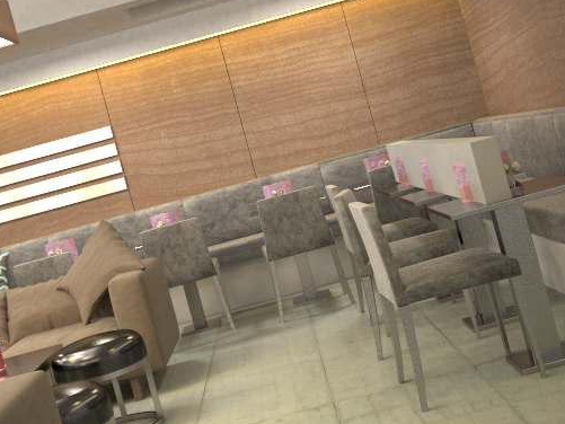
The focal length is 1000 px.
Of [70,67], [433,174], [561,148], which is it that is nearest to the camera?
[433,174]

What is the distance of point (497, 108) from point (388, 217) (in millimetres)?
1631

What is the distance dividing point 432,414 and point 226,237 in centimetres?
399

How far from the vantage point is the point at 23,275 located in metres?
6.12

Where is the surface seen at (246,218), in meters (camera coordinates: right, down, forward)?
(-0.27, 0.04, 7.42)

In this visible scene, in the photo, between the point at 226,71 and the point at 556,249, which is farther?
the point at 226,71

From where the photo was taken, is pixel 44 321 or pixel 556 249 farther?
pixel 44 321

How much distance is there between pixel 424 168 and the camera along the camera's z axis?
4750mm

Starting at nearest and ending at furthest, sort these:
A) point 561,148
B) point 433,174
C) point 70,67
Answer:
1. point 433,174
2. point 561,148
3. point 70,67

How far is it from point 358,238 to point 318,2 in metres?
3.22

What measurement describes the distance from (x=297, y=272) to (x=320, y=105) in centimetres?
131

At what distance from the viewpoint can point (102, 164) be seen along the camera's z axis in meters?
7.56

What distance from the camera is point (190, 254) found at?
6136 millimetres

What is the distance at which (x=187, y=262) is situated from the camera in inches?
242

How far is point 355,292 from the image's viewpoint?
654cm

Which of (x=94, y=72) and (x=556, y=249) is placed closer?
(x=556, y=249)

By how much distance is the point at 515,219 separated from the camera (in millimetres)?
3820

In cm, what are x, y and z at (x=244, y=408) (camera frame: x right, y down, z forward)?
(-17, 85, 434)

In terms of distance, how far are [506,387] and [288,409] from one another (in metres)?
0.93

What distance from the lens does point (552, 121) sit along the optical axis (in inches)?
213

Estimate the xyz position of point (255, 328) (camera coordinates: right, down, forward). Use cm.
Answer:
(-17, 72, 619)

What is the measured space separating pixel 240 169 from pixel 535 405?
14.6ft

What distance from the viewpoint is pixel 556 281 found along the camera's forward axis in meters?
5.00
